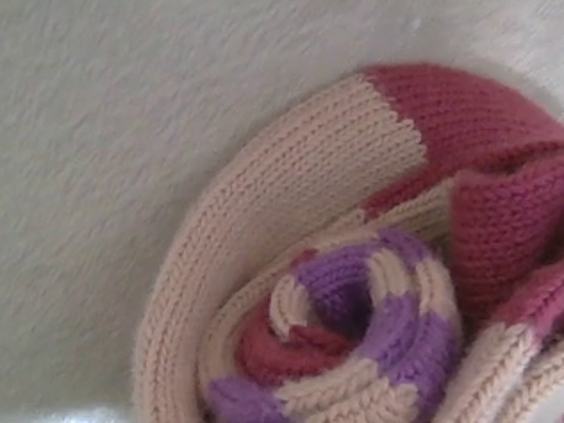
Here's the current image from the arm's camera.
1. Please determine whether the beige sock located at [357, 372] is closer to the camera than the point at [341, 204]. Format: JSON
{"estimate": true}
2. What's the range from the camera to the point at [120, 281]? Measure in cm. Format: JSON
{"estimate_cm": 10.0}
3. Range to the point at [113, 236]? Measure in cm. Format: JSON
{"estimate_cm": 9.8}
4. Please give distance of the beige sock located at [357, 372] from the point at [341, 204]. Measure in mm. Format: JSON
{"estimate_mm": 35}
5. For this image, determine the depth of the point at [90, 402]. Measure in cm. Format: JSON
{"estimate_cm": 10.3}
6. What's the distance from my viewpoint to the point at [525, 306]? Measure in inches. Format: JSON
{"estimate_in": 2.8}
